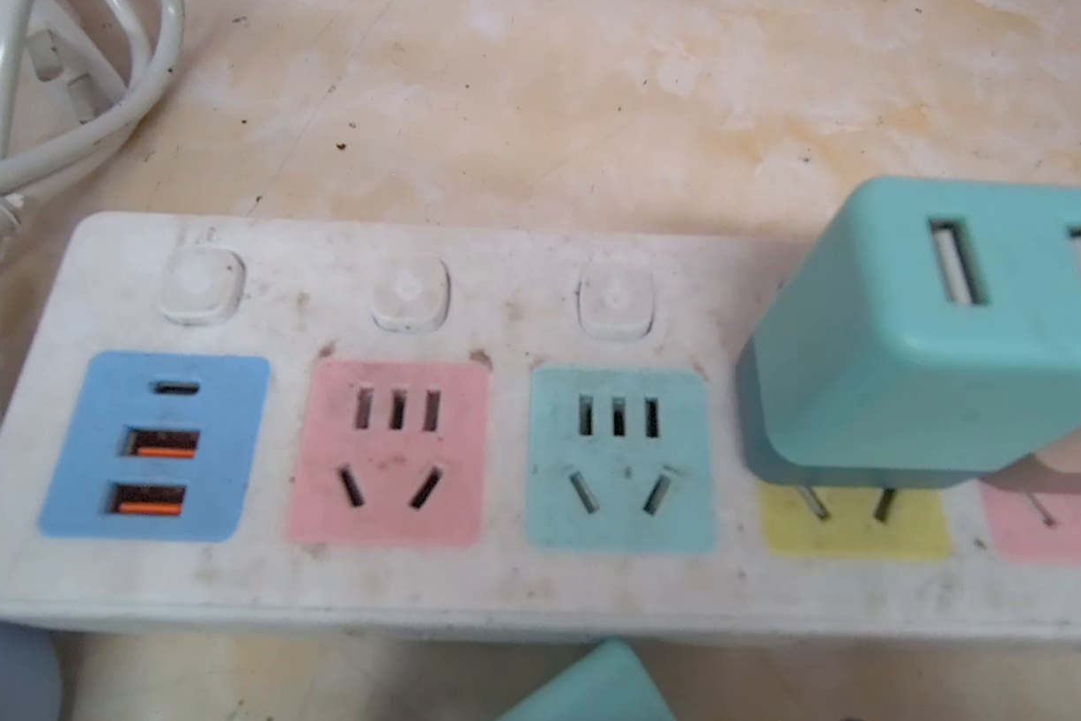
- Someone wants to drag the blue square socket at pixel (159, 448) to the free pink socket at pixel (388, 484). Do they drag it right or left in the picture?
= right
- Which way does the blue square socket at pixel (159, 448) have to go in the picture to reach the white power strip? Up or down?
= up
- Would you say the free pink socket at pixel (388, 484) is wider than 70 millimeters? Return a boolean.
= False
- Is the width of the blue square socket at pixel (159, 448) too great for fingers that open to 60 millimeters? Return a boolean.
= False
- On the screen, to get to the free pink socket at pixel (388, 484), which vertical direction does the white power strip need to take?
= down
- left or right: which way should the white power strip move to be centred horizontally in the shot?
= right
